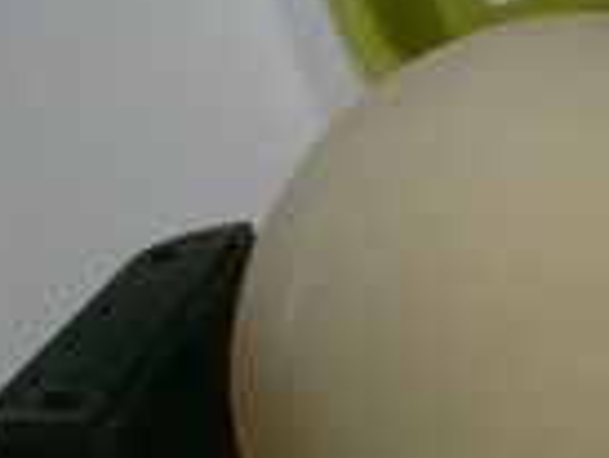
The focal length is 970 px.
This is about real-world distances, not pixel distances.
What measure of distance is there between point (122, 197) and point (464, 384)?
0.152 metres

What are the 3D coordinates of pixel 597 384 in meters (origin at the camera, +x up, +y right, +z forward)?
(-0.012, 0.023, 0.073)

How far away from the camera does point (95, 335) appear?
8.0 cm

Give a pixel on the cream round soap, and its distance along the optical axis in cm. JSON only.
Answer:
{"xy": [606, 371], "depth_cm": 7.2}

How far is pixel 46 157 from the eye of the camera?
8.78 inches

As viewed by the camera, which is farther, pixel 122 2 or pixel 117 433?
pixel 122 2

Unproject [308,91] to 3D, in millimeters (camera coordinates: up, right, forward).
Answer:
(29, 2, 209)

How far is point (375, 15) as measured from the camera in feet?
0.556

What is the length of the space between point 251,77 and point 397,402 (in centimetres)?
14.4

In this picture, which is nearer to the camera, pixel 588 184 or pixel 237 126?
pixel 588 184

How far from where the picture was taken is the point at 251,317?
85 millimetres

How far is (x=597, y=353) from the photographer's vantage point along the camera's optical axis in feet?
0.238

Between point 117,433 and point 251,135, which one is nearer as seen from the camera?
point 117,433

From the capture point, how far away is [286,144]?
0.210 m

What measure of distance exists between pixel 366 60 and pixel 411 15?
0.022 metres

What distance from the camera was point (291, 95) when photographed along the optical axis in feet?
0.690

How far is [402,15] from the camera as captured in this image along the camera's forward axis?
180 millimetres

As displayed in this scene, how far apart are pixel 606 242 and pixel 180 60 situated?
0.158 m
